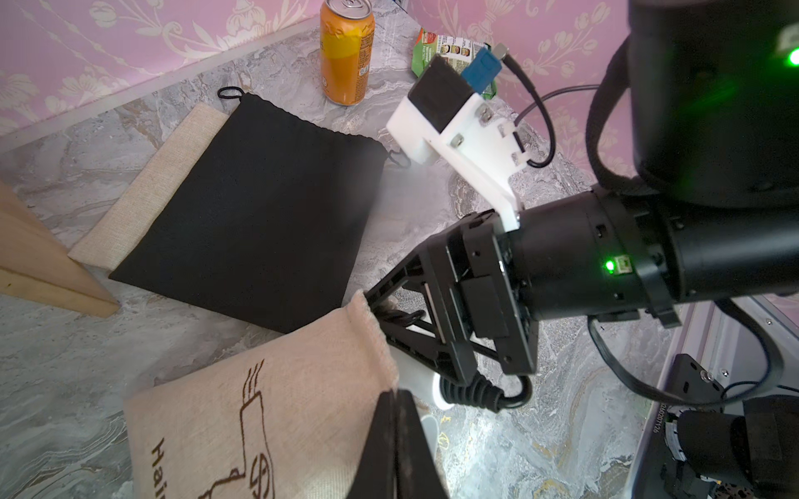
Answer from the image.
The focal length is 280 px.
Prompt: camera frame: the location of the beige pouch at (120, 229) relative to the black fabric pouch at (248, 248), as left/right, up/down, forward/back distances?
Response: left 0.129 m / up 0.018 m / back 0.005 m

Prompt: Going by the photo, to move the green snack packet to where the black fabric pouch at (248, 248) is, would you go right or left?
Response: left

Prompt: Would the black fabric pouch at (248, 248) turn out narrow enough for fingers spreading to 0.11 m?
Response: nope

